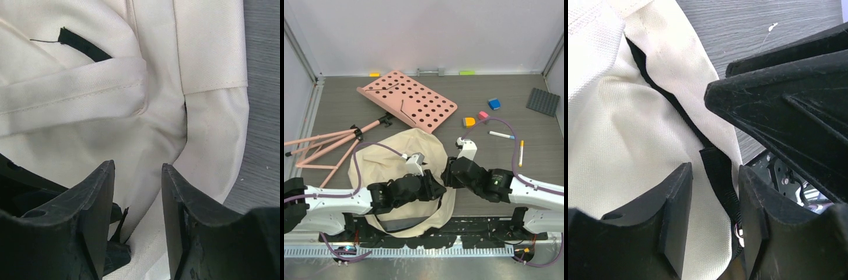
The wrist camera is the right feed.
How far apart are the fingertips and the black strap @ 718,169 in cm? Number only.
2.5
